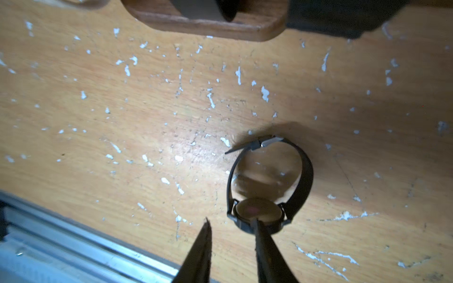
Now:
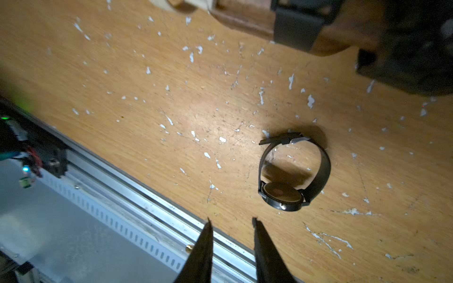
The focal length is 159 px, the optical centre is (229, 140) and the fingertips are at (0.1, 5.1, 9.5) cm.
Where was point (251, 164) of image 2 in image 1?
[216, 181]
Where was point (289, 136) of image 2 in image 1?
[260, 139]
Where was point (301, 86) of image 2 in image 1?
[250, 78]
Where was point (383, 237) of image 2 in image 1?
[389, 241]
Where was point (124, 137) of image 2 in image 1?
[69, 178]
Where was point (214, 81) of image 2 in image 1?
[156, 91]
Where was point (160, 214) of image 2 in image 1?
[125, 267]
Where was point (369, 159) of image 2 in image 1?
[346, 148]
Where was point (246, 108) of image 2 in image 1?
[197, 116]
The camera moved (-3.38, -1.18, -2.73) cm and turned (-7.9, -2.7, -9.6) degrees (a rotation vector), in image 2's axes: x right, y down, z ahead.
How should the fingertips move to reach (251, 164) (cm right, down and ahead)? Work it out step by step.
In image 1: (216, 181)
Lens distortion: small
Without the rotation = (216, 181) rotated by (7.9, 2.7, 9.6) degrees = (219, 156)
Disparity in x = 219 - 251 = -32 px
Pixels from centre = 219 - 229 = -10 px
Depth = (focal length * move right - pixels from centre * move ahead) / disparity = (159 * (-3.38) - (-10) * (-2.73)) / (-32) = (-537.42 - 27.3) / (-32) = -564.72 / (-32) = 17.6 cm
Right of the camera ~ 2.4 cm
Down from the camera ~ 2.5 cm
From the fingertips = (right, down, depth) - fingertips = (2.4, 2.5, 17.6) - (0.1, 5.1, 9.5) = (2.3, -2.6, 8.1) cm
If I closed now, would that point be between the fingertips? no
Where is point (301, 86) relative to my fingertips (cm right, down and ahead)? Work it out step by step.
In image 1: (250, 78)
Lens distortion: small
Without the rotation = (250, 78) rotated by (7.9, 2.7, 9.6) degrees = (272, 56)
Disparity in y = 56 - 86 = -30 px
Pixels from centre = 56 - 140 = -84 px
Depth = (focal length * move down - pixels from centre * move ahead) / disparity = (159 * (-1.18) - (-84) * (-2.73)) / (-30) = (-187.62 - 229.32) / (-30) = -416.94 / (-30) = 13.9 cm
Right of the camera ~ 6.3 cm
Down from the camera ~ -4.4 cm
From the fingertips = (right, down, depth) - fingertips = (6.3, -4.4, 13.9) - (0.1, 5.1, 9.5) = (6.2, -9.5, 4.4) cm
If I closed now, would that point be between the fingertips? no
